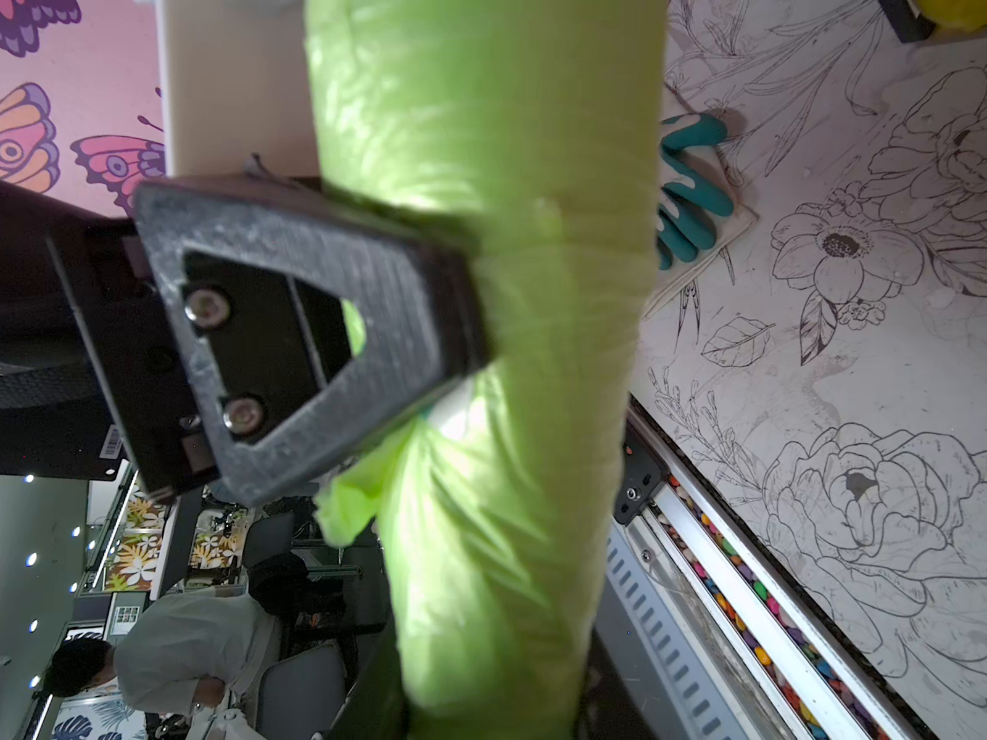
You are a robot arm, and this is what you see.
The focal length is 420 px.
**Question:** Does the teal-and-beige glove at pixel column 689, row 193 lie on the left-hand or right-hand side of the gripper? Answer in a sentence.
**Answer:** With the gripper as reference, the teal-and-beige glove at pixel column 689, row 193 sits to the right.

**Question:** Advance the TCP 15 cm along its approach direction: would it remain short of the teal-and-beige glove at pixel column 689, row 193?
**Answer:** Yep.

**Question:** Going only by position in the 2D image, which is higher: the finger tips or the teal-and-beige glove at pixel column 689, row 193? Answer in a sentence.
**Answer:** The teal-and-beige glove at pixel column 689, row 193 is higher in the 2D image.

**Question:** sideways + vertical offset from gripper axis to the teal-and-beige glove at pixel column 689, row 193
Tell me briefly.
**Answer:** Go 17.7 cm to the right and 4.8 cm up.

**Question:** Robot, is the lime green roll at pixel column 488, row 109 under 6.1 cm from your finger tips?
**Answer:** Nope.

